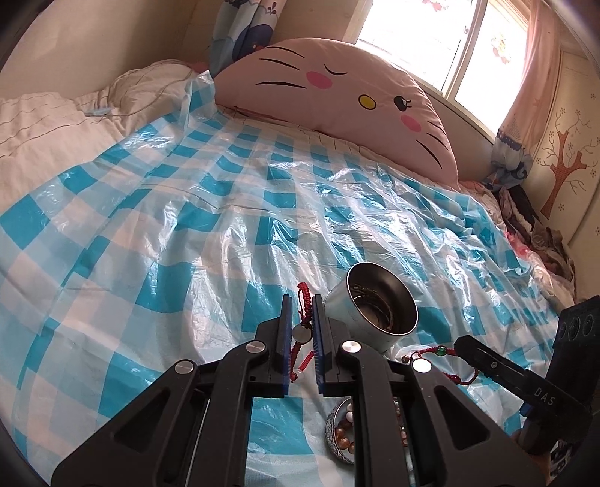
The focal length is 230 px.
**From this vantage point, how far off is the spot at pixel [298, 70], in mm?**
approximately 653 mm

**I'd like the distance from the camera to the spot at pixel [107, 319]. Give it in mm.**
approximately 137 mm

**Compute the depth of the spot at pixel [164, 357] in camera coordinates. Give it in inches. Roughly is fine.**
approximately 6 in

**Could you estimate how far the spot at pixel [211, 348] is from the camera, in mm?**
approximately 156 mm

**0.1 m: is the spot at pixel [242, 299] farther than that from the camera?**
yes

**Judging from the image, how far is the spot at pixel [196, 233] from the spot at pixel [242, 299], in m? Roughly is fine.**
approximately 0.10 m

